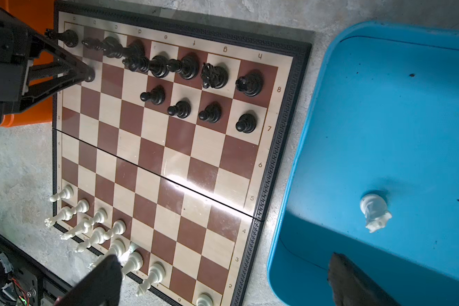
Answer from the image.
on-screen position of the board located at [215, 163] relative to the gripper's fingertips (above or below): above
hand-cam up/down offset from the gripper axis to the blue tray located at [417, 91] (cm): up 4
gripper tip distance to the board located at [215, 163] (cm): 13
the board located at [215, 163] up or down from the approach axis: down
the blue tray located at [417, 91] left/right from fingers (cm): right 14
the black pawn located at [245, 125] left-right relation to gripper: right
